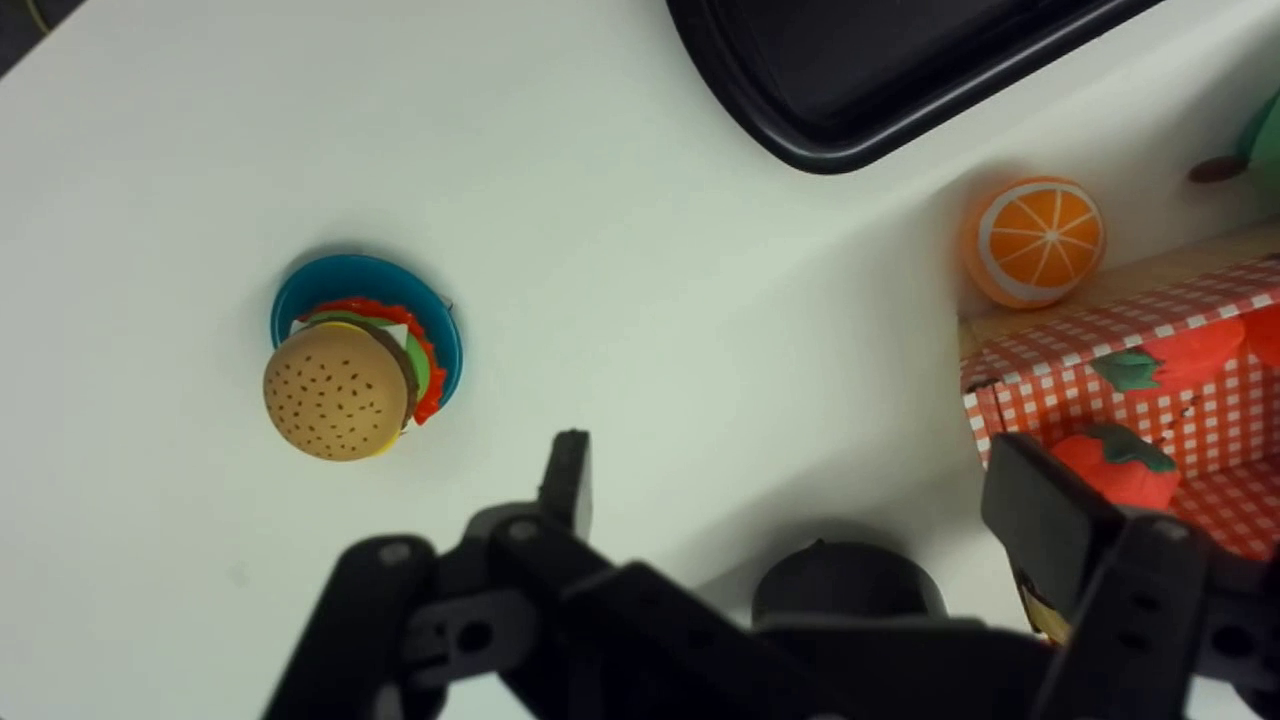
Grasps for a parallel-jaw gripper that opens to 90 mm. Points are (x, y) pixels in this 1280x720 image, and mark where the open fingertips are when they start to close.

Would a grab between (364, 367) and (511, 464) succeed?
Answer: No

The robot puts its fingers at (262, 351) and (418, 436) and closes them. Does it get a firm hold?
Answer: Yes

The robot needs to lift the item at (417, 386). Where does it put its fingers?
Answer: [[264, 342], [426, 427]]

